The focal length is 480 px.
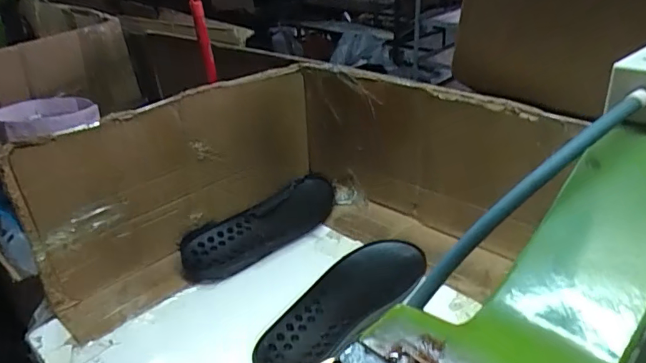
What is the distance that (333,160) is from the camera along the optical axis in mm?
869

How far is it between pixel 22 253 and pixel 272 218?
533 mm

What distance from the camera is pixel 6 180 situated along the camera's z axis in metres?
0.606

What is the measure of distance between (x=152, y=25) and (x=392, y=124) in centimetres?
75.9

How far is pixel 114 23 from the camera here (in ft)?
3.981

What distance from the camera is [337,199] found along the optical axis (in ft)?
2.858

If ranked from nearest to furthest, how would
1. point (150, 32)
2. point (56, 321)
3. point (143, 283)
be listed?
1. point (56, 321)
2. point (143, 283)
3. point (150, 32)

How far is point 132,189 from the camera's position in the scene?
73.2 centimetres

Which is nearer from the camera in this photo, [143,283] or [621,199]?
[621,199]

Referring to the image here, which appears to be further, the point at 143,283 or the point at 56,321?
the point at 143,283

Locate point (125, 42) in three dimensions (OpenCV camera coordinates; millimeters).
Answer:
(-510, -361, 1253)

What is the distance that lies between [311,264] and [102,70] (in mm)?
908

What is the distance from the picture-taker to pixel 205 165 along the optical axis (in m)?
0.792

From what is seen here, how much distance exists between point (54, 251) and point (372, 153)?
19.69 inches

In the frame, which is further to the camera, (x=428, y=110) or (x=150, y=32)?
(x=150, y=32)

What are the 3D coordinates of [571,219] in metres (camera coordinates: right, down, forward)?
(0.121, 0.018, 0.236)

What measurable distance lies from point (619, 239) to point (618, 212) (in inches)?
0.53

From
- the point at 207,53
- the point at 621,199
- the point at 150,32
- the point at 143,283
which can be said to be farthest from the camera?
the point at 150,32

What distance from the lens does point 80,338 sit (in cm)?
62.9

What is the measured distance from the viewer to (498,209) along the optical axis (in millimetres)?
236

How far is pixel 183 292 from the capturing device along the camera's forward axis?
0.689 metres

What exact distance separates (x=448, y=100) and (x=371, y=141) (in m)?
0.167

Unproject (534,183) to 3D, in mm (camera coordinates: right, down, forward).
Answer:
(103, 1, 235)
